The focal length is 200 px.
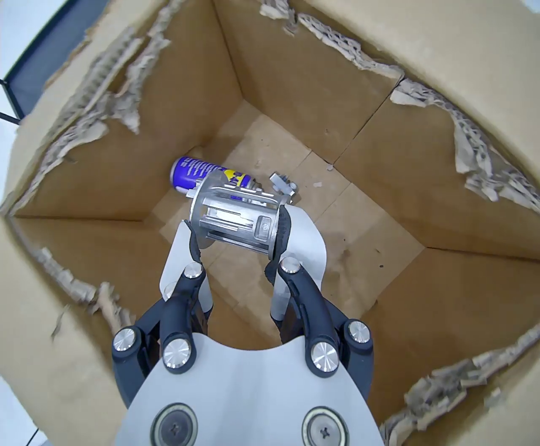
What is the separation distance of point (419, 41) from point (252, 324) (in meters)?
0.291

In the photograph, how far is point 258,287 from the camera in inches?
9.94

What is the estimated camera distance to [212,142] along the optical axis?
10.60 inches

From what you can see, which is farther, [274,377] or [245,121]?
[245,121]

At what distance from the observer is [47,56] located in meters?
0.800

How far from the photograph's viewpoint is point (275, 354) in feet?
0.225

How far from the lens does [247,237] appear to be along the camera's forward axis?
0.379ft

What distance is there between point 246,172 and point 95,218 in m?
0.177

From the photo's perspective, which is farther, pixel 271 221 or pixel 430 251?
pixel 430 251

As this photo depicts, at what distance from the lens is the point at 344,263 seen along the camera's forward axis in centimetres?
23.8

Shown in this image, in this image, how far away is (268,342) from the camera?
24.8 centimetres

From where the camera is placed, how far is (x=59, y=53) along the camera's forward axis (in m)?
0.789

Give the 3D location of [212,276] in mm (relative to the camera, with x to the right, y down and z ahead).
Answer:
(-62, 77, 262)

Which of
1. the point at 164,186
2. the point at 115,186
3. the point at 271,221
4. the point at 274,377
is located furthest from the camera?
the point at 164,186

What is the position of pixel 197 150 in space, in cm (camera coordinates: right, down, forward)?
(-8.4, -8.8, 26.8)

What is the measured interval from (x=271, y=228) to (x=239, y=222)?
0.061 ft

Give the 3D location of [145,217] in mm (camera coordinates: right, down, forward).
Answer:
(-158, 0, 280)

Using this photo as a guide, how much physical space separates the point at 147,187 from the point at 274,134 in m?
0.171

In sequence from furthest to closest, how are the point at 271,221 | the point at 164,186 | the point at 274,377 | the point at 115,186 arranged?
1. the point at 164,186
2. the point at 115,186
3. the point at 271,221
4. the point at 274,377

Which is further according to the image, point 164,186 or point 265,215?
point 164,186

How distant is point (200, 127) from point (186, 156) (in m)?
0.042

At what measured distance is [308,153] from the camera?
250 mm

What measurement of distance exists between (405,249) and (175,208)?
293 millimetres
